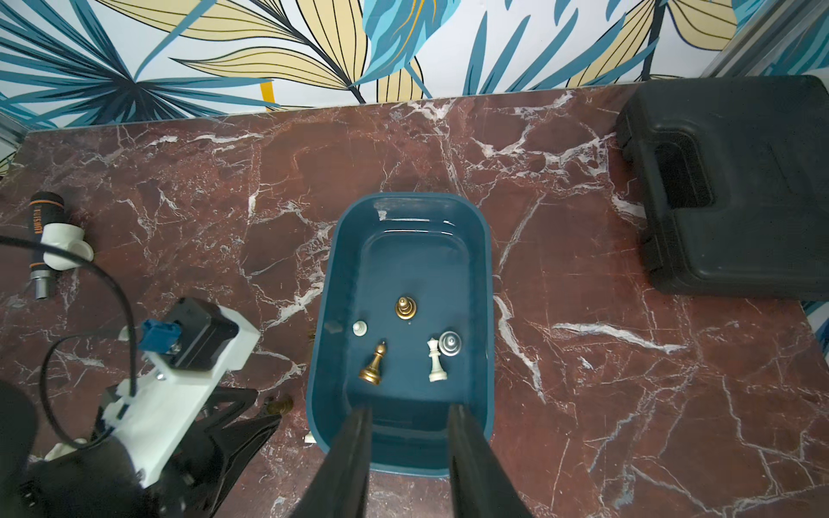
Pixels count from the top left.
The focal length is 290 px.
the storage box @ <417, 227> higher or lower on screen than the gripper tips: Higher.
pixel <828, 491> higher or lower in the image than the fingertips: Lower.
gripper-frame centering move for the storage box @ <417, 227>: 1 cm right / 5 cm down.
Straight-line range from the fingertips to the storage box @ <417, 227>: 29 cm.
